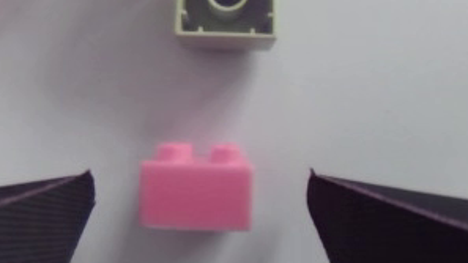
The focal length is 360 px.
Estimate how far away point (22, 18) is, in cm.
13.7
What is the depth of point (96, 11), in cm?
13.5
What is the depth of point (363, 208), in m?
0.072
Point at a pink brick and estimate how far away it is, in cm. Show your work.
Position in the image: (194, 189)
Endpoints: (140, 185), (250, 189)
Size in the image = √((250 − 140)² + (189 − 185)²) = 110 px
Actual size ≈ 3.1 cm
Depth = focal length × actual size ÷ size in the image = 360 × 3.1 ÷ 110 = 10.1 cm
